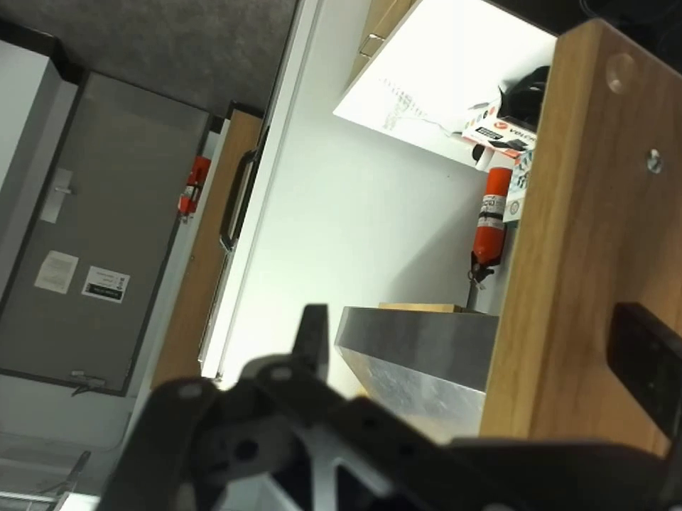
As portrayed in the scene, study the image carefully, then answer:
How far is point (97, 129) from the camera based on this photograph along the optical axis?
168.26 inches

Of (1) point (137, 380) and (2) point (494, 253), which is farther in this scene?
(1) point (137, 380)

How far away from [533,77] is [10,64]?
4.085 m

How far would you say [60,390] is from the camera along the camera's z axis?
400.4 centimetres

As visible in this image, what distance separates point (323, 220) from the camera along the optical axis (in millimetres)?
1601

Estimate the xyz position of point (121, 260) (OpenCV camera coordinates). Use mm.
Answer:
(-1728, 42, 4200)

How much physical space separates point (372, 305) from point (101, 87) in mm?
3714

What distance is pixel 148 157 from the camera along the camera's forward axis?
170.91 inches

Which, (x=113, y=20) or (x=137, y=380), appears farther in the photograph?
(x=137, y=380)

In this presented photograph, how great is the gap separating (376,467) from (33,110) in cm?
460.6

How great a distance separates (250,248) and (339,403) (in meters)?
1.470

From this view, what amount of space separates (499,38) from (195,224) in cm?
331.1

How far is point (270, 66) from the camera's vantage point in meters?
3.404

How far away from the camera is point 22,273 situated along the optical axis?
404.4 cm

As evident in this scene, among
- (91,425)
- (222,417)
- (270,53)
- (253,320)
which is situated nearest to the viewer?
(222,417)

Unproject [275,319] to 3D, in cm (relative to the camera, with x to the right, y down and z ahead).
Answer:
(-19.1, 18.6, 153.3)

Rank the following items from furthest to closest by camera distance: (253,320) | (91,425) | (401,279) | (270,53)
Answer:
(91,425), (270,53), (401,279), (253,320)

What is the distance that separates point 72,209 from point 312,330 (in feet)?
14.932

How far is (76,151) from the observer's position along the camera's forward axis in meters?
4.221

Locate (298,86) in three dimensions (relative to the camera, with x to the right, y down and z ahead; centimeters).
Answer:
(-13.3, -52.9, 163.2)

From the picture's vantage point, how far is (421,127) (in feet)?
4.909

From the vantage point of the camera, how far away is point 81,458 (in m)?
3.724

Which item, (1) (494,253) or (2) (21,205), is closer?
(1) (494,253)
